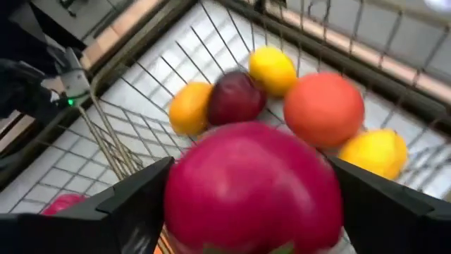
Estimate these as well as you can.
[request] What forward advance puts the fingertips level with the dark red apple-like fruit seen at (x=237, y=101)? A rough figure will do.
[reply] approx. 16 centimetres
